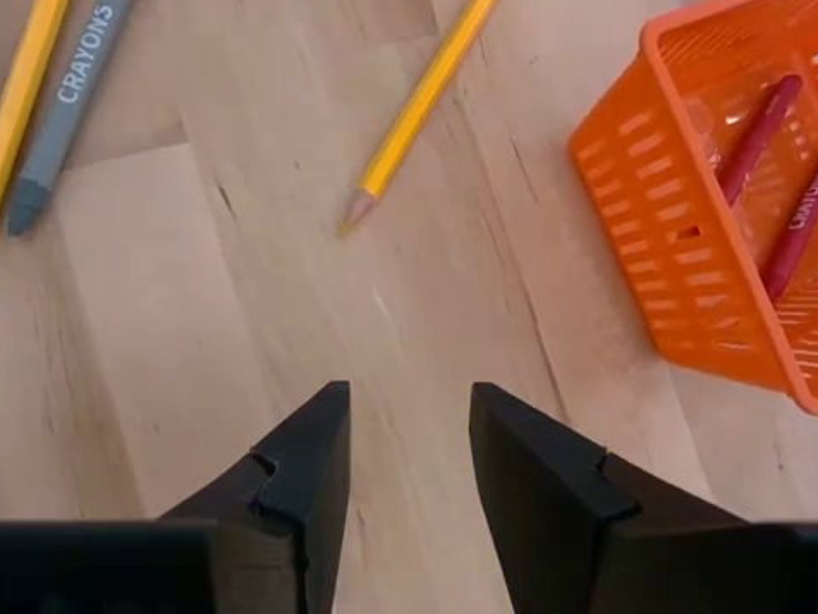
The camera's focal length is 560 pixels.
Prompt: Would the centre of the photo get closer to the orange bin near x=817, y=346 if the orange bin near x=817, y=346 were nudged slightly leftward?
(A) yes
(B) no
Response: (A) yes

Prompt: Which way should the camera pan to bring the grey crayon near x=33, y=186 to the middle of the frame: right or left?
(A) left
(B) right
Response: (A) left

